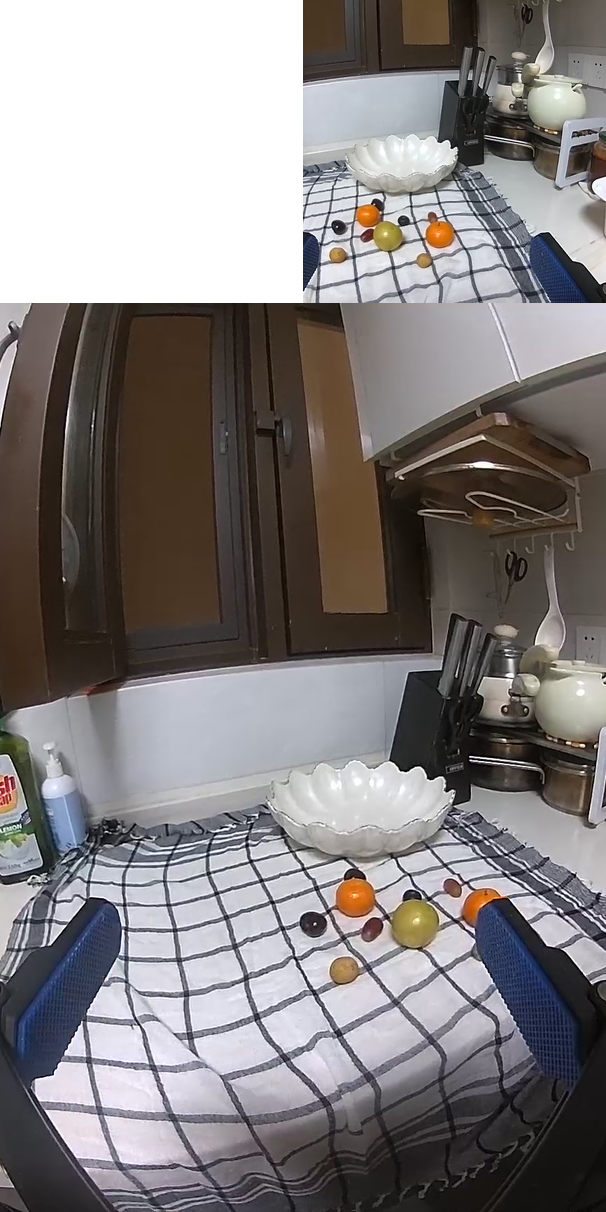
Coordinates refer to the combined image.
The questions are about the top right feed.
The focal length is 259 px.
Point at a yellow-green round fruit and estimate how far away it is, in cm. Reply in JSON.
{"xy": [387, 235], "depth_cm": 39.4}
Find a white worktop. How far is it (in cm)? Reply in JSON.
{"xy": [559, 200], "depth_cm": 53.0}
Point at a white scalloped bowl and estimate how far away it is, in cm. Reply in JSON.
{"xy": [402, 162], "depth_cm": 74.2}
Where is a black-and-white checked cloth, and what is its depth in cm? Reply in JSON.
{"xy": [379, 296], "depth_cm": 31.5}
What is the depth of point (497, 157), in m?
0.779
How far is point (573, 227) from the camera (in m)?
0.432
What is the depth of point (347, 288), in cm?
32.7
